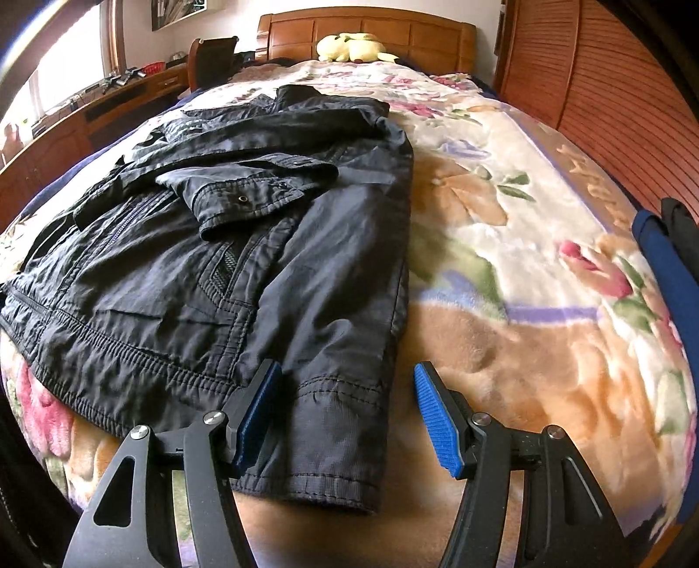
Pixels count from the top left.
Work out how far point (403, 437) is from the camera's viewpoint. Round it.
about 10 cm
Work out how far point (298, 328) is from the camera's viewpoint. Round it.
about 13 cm
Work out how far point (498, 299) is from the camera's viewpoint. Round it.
about 16 cm
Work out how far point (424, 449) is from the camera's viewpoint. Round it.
about 10 cm
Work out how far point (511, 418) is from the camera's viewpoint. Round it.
about 11 cm
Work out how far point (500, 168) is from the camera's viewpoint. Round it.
about 32 cm
